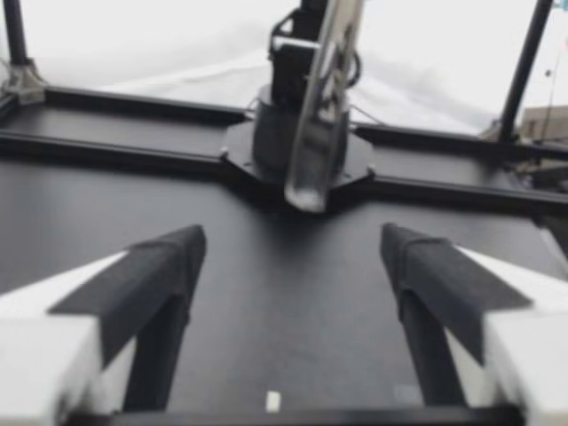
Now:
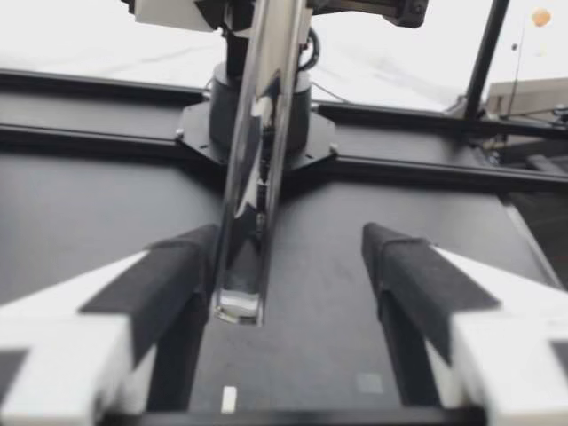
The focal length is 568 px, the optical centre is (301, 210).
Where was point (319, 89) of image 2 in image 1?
[358, 111]
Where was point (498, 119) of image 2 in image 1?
[532, 143]
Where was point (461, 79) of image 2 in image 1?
[496, 104]
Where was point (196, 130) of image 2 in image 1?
[240, 149]
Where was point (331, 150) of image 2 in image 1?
[369, 170]
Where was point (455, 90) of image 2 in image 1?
[490, 115]
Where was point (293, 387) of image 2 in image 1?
[331, 394]
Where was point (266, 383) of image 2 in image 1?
[306, 389]
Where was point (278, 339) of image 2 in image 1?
[317, 348]
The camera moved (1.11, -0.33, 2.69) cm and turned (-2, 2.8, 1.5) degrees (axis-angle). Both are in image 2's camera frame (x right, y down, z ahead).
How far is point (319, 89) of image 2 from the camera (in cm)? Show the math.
Match in image 1: (358, 111)
Lens distortion: small
With the camera's turn undone = (358, 111) rotated by (2, -2.8, -1.5) degrees = (327, 90)
Parallax in x = 327 - 319 = 8 px, too small to triangulate
Depth ≈ 88.3 cm
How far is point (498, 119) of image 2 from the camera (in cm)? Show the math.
Match in image 1: (532, 143)
Lens distortion: small
With the camera's turn undone = (532, 143) rotated by (2, -2.8, -1.5) degrees = (499, 119)
Parallax in x = 499 - 498 = 1 px, too small to triangulate
Depth ≈ 83.2 cm
